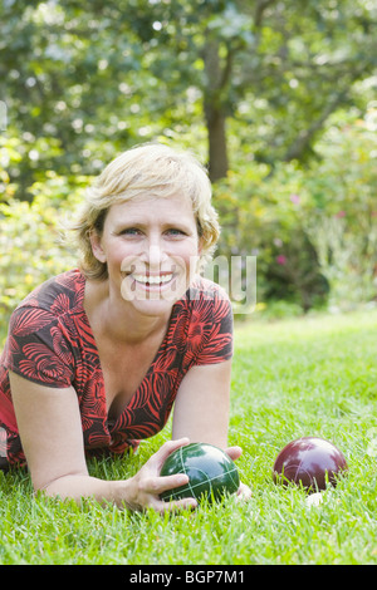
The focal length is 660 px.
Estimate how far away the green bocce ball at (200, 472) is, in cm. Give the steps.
Edge pixels: (160, 473), (238, 473)
Physical size ≈ 25.2 cm
Size in pixels = 238 - 160 = 78 px
Distance from the camera = focal length * physical size / size in pixels = 660 * 25.2 / 78 = 213.2 cm
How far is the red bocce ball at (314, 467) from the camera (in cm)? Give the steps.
Edge pixels: (273, 466), (347, 465)
Physical size ≈ 26.8 cm
Size in pixels = sqrt((347 - 273)^2 + (466 - 465)^2) = 74 px
Distance from the camera = focal length * physical size / size in pixels = 660 * 26.8 / 74 = 239.0 cm
